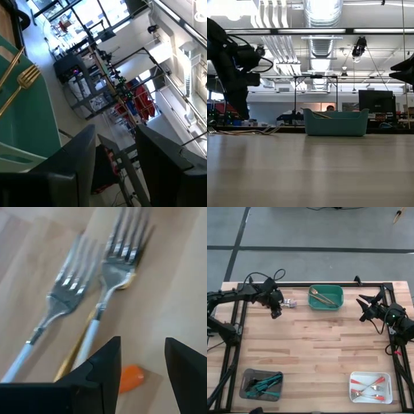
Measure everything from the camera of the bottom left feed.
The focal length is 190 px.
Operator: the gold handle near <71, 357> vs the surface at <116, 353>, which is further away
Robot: The gold handle near <71, 357>.
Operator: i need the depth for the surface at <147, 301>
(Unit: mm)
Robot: 157 millimetres.
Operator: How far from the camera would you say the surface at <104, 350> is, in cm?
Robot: 8.5 centimetres.
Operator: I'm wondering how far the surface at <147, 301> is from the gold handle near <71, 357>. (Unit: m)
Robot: 0.079 metres.
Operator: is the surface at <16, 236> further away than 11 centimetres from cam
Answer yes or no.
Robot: Yes.
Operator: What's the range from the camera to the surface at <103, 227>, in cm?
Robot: 16.6 centimetres.
